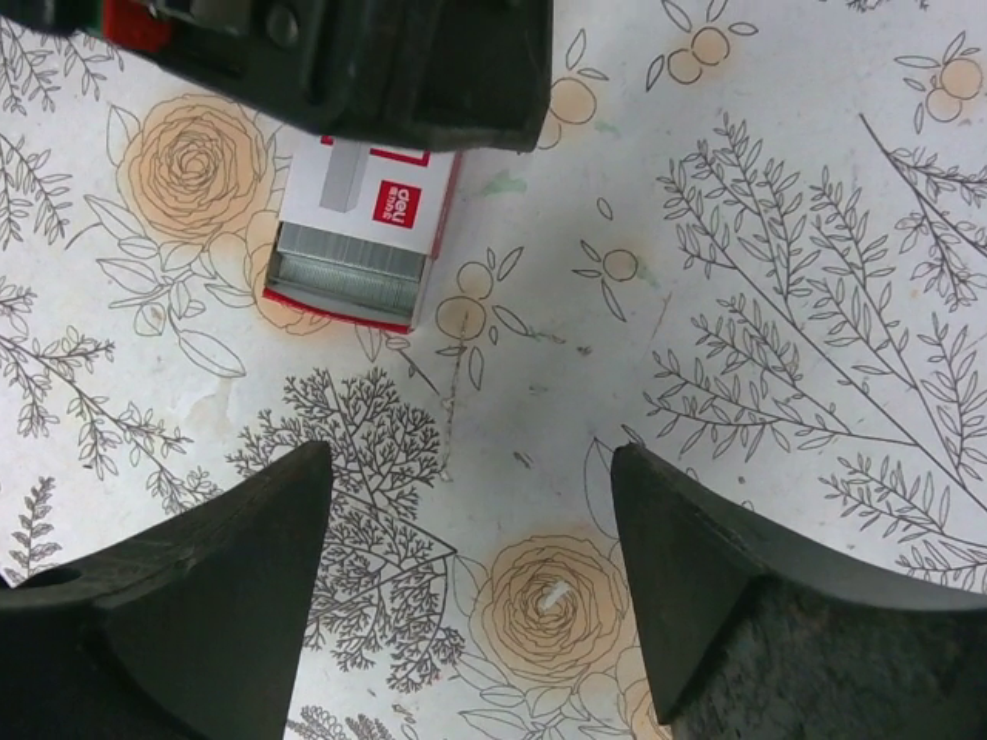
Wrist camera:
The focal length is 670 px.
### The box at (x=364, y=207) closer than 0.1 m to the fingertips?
yep

